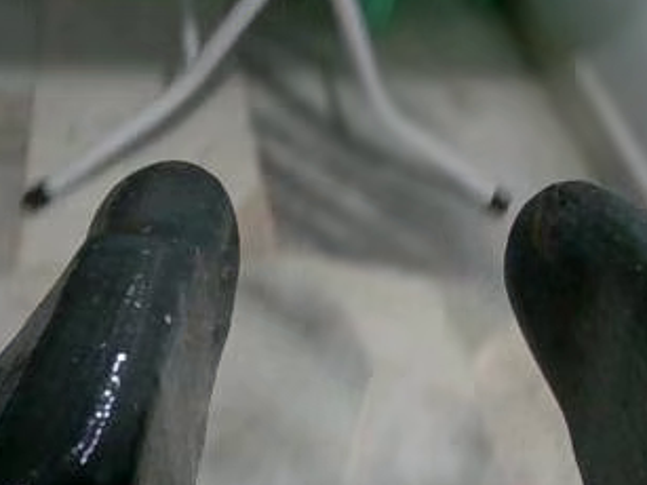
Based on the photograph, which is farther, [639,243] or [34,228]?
[34,228]

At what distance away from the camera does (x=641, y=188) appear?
112.3 centimetres

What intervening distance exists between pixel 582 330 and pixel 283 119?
1.077 metres

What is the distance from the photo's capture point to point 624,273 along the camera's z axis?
0.261ft

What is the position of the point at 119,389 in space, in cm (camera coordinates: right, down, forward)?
(-1.4, 1.0, 6.2)

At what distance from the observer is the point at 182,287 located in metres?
0.073

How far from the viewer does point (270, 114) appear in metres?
1.149

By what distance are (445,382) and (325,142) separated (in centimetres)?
36.2

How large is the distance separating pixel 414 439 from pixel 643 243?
850mm

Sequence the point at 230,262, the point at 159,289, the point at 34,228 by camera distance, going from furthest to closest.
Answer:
the point at 34,228 > the point at 230,262 > the point at 159,289

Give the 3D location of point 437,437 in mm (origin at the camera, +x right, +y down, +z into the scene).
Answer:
(117, 198, 914)

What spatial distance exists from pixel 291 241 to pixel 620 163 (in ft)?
1.546

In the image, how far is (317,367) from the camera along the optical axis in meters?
0.927

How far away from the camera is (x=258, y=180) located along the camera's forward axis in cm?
106.5

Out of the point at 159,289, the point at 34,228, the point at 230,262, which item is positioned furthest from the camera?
the point at 34,228

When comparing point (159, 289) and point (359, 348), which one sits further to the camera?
point (359, 348)

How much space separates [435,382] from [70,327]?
35.69 inches

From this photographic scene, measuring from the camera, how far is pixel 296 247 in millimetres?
1013

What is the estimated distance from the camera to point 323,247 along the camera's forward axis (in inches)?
40.23

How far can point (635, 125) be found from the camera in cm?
114.1

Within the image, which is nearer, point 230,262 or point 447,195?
point 230,262

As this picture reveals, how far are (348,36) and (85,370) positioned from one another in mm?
898

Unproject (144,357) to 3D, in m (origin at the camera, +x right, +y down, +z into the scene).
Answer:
(-0.013, 0.008, 0.065)
